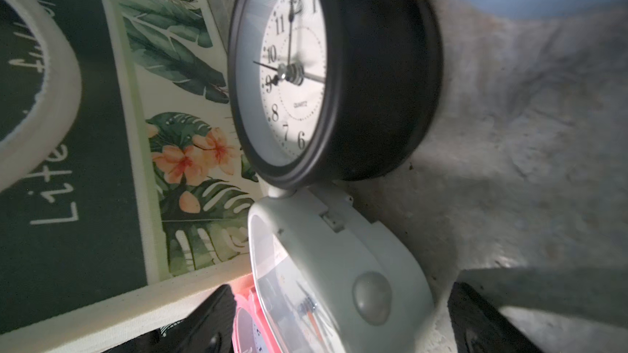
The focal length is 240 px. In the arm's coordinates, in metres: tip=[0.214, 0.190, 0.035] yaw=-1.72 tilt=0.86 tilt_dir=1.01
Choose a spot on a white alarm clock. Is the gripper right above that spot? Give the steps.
White alarm clock: at (338, 274)
Spot straight below the gripper: (390, 264)
Error right in the picture ≈ 0.007 m, ignoring height (the point only appears left of the landing spot because of the viewpoint)
Error up in the picture ≈ 0.016 m, ignoring height (the point only appears below the landing spot because of the viewpoint)
Picture right, in the arm's axes = (cos(yaw), sin(yaw)) = (cos(-1.72), sin(-1.72)) = (-0.149, -0.989)
Picture up, in the arm's axes = (-sin(yaw), cos(yaw)) = (0.989, -0.149)
Move = error right * picture right + error up * picture up = 0.007 * (-0.149, -0.989) + 0.016 * (0.989, -0.149) = (0.015, -0.009) m
New position = tip + move = (0.214, 0.190) + (0.015, -0.009) = (0.229, 0.181) m
Distance to move = sqrt(0.015^2 + (-0.009)^2) = 0.017 m
Lined up (within 0.02 m)? 0.017 < 0.02, so yes
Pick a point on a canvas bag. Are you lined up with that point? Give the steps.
Canvas bag: at (180, 75)
Spot straight below the gripper: (390, 264)
Error right in the picture ≈ -0.174 m
Error up in the picture ≈ 0.095 m
Picture right, in the arm's axes = (cos(yaw), sin(yaw)) = (cos(-1.72), sin(-1.72)) = (-0.149, -0.989)
Picture up, in the arm's axes = (-sin(yaw), cos(yaw)) = (0.989, -0.149)
Move = error right * picture right + error up * picture up = -0.174 * (-0.149, -0.989) + 0.095 * (0.989, -0.149) = (0.120, 0.158) m
New position = tip + move = (0.214, 0.190) + (0.120, 0.158) = (0.334, 0.348) m
Distance to move = sqrt(0.120^2 + 0.158^2) = 0.198 m
Lined up (within 0.02 m)? 0.198 >= 0.02, so no
